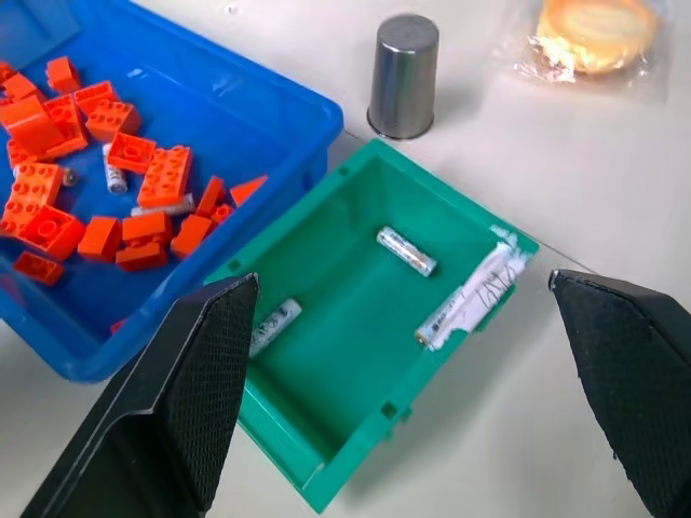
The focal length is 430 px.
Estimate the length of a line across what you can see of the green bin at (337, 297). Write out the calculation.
Physical size ~ 11.7 cm
Endpoints: (264, 231), (429, 380)
Apparent size = sqrt((429 - 264)**2 + (380 - 231)**2) = 222 px
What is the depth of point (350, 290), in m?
0.287
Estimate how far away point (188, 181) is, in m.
0.332
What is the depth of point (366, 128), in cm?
36.1
